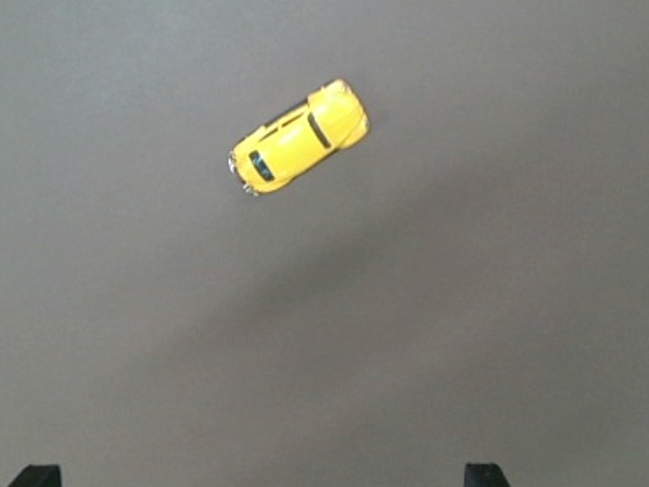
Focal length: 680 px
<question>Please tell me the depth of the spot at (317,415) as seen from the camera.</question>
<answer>That's 59.2 centimetres.</answer>
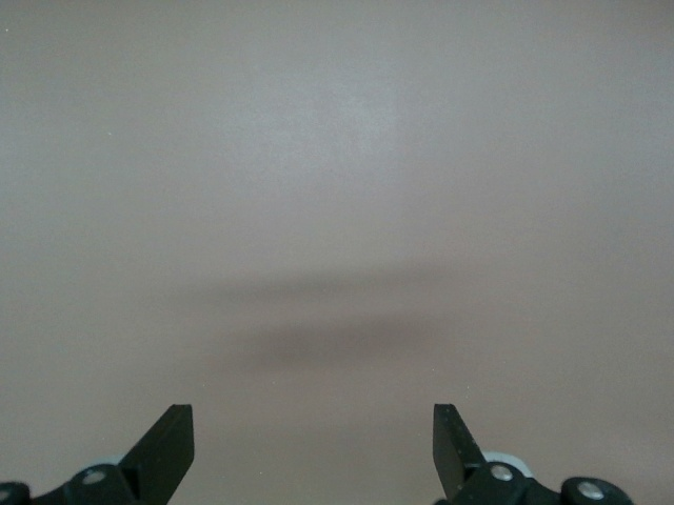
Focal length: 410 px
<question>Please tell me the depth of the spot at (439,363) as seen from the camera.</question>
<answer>That's 60.1 centimetres.</answer>
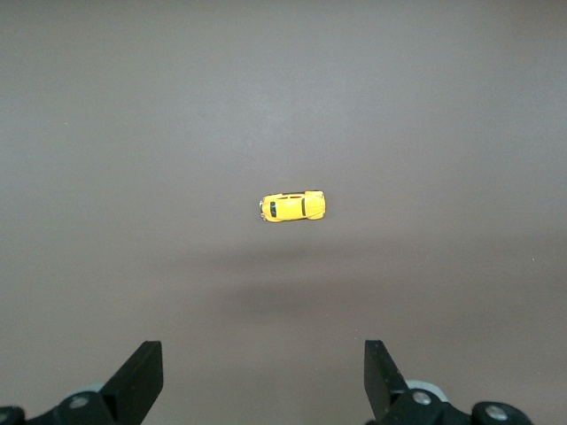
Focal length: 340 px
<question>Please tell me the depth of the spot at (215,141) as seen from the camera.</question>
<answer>That's 57.7 centimetres.</answer>
